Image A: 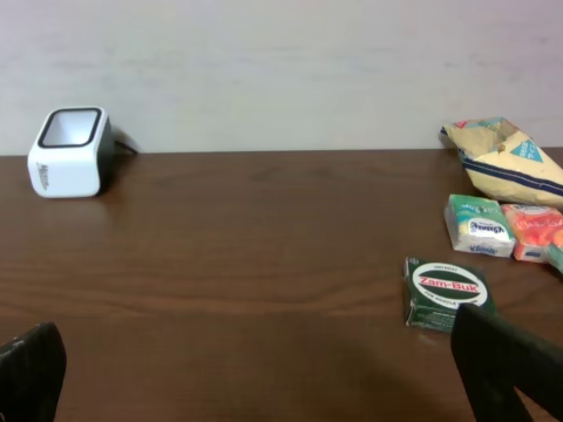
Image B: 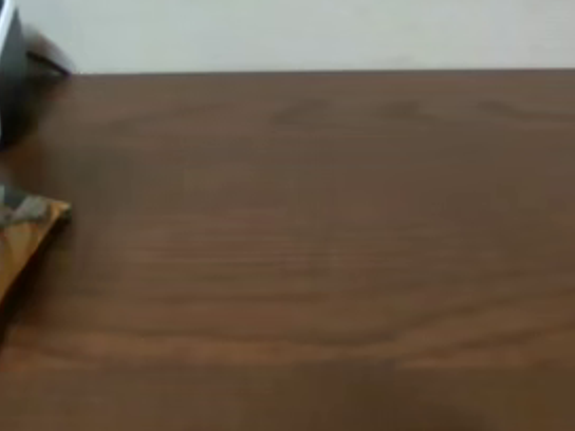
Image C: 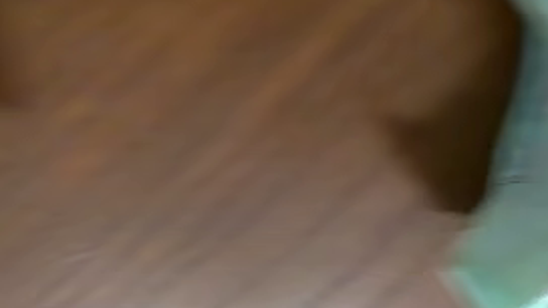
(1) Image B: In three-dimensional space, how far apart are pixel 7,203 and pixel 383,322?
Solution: Roughly 224mm.
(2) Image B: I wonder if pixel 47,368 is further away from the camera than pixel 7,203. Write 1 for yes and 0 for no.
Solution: 0
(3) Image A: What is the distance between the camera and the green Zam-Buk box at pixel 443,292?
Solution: Roughly 317mm.
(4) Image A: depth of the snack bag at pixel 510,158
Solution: 431mm, roughly.
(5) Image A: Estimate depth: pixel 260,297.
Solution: Depth: 341mm.
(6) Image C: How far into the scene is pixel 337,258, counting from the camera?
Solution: Roughly 151mm from the viewpoint.
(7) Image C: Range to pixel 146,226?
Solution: About 143mm from the camera.
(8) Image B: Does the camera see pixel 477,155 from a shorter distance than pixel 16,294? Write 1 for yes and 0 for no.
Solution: 0
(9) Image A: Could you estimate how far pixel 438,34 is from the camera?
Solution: 551mm.
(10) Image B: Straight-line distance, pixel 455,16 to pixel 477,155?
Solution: My estimate is 165mm.
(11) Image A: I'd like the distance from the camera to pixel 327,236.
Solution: The depth is 425mm.
